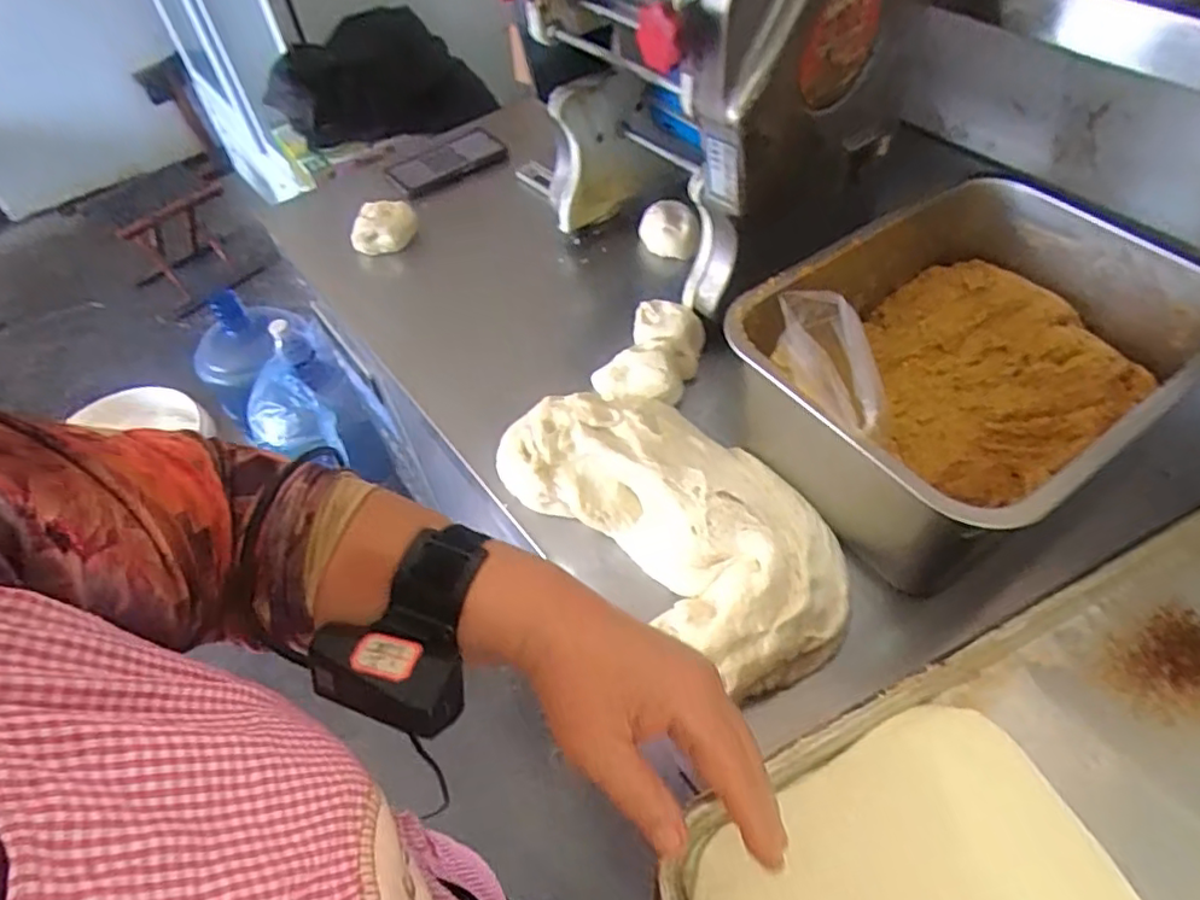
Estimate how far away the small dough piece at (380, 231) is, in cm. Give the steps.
Opposite edges: (352, 227), (418, 227)
Physical size ≈ 8.4 cm
Apparent size = 418 − 352 = 66 px
Focal length ≈ 700 px
Depth = focal length × physical size ÷ apparent size = 700 × 8.4 ÷ 66 = 89.1 cm
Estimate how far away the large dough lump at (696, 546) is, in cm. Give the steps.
Opposite edges: (548, 396), (831, 657)
Physical size ≈ 32.7 cm
Apparent size = √((831 − 548)² + (657 − 396)²) = 385 px
Depth = focal length × physical size ÷ apparent size = 700 × 32.7 ÷ 385 = 59.5 cm
